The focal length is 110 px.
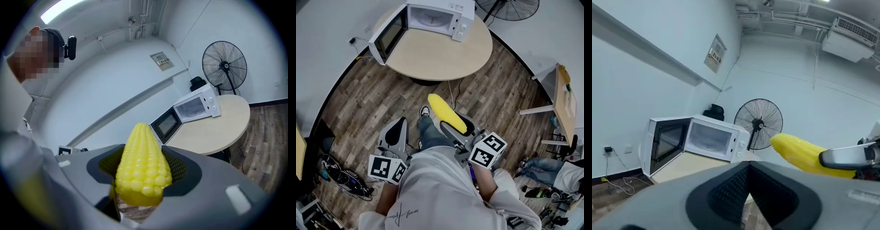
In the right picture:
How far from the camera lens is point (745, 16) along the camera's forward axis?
1.798 metres

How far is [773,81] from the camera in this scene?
2.113 metres

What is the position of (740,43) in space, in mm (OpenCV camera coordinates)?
(90, -1704, 2354)

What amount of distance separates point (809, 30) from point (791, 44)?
1.862 feet

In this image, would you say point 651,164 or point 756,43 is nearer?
point 651,164

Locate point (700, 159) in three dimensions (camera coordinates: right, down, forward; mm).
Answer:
(-235, 300, 709)

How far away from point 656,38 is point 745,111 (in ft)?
4.617

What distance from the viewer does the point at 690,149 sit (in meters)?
0.744

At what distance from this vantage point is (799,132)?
1.898 metres

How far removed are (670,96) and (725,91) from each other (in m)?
1.210

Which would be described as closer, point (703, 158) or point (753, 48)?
point (703, 158)

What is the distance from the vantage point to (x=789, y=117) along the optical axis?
1.971 m

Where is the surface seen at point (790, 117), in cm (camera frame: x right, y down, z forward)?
(104.1, 6.4, 196.4)

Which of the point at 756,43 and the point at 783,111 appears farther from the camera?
the point at 756,43

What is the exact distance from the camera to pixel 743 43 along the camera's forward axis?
2364 millimetres

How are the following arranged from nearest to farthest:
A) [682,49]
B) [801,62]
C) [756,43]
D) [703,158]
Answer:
[703,158], [682,49], [801,62], [756,43]

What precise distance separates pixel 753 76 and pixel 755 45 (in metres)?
0.801

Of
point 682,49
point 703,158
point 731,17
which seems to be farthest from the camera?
point 731,17

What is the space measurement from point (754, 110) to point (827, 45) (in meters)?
1.954

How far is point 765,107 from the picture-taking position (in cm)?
164.8

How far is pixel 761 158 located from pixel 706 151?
1.544 m

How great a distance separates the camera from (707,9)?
1.133 metres

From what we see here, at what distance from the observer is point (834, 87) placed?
5.716 ft
